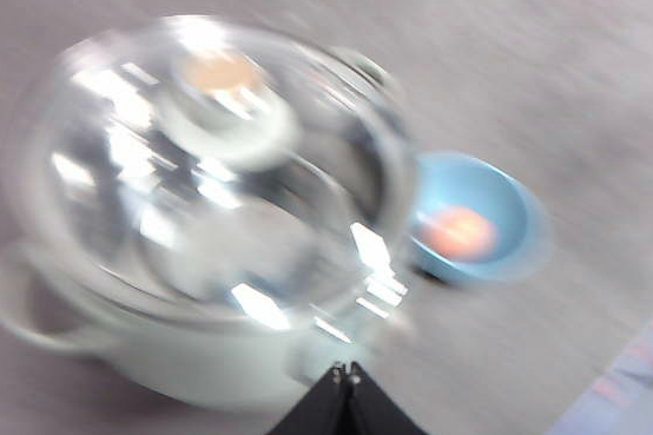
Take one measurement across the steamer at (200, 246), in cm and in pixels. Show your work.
Real size ≈ 26.5 cm
Edges: (168, 395), (248, 26)
Apparent size = √((248 - 168)² + (395 - 26)²) = 378 px
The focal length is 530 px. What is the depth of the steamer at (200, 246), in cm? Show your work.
Distance from the camera = focal length · real size / apparent size = 530 · 26.5 / 378 = 37.2 cm
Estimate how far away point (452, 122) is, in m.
0.582
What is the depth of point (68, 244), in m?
0.296
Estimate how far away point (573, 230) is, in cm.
51.9
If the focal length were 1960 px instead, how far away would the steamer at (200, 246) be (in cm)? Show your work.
Distance from the camera = focal length · real size / apparent size = 1960 · 26.5 / 378 = 137.4 cm
